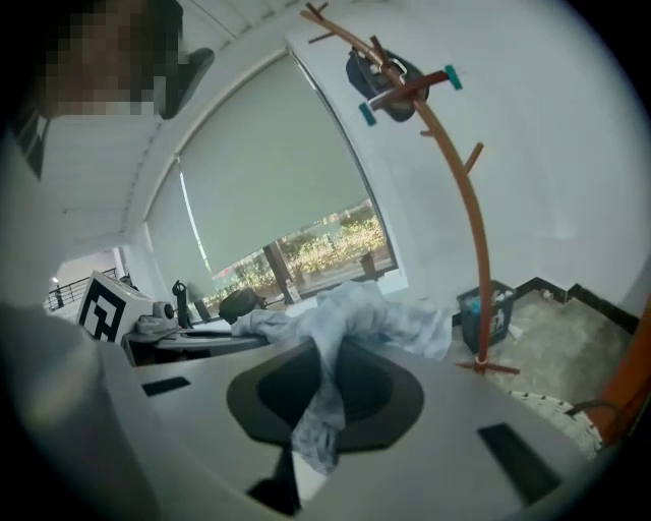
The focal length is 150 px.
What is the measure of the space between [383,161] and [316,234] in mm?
694

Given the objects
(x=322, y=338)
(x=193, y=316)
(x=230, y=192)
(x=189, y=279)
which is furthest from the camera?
(x=193, y=316)

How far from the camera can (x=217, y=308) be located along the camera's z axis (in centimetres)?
179.7

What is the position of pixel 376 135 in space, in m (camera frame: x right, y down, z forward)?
(0.244, -0.633, 0.628)

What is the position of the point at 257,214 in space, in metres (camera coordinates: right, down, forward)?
(-0.552, -0.370, 1.113)

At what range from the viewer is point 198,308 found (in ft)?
5.89

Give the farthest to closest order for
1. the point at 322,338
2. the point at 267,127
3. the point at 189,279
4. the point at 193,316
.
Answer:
the point at 193,316 > the point at 189,279 > the point at 267,127 > the point at 322,338

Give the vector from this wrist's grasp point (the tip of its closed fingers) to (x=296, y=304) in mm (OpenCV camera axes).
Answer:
(-254, 302, 1113)

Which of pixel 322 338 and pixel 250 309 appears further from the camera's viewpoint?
pixel 250 309

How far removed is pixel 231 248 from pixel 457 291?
1.73 meters

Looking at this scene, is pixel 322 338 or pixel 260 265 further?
pixel 260 265

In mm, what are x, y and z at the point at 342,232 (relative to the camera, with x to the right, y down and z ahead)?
(103, -215, 1123)

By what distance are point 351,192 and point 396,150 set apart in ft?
1.20

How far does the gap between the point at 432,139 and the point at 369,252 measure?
0.75 m

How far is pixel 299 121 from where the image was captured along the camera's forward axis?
86.6cm

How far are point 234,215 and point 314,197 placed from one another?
2.450 feet

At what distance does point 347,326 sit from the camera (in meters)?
0.10

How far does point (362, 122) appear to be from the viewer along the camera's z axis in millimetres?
625

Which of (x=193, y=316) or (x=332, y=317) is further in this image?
(x=193, y=316)

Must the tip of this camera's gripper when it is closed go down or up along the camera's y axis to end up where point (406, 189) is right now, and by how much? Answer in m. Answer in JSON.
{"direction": "up", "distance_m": 0.403}

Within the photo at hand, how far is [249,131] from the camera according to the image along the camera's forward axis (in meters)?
0.96

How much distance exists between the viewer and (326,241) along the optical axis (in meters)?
1.17

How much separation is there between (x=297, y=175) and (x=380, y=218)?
2.080 feet

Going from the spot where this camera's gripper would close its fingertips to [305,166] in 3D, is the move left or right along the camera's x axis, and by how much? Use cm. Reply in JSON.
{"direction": "left", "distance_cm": 14.7}

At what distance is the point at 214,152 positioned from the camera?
1088mm

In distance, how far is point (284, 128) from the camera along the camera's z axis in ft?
2.96

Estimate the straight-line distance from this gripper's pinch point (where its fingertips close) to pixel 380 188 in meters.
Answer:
0.77
